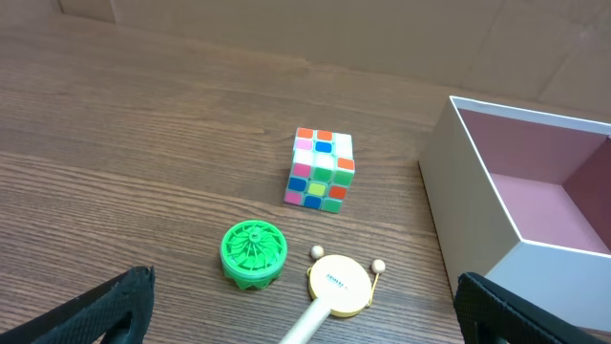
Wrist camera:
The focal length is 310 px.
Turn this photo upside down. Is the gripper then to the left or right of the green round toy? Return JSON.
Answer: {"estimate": "left"}
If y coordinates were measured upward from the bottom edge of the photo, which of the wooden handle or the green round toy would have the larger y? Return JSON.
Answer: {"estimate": "the green round toy"}
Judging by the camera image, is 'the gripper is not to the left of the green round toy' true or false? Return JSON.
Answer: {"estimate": "true"}
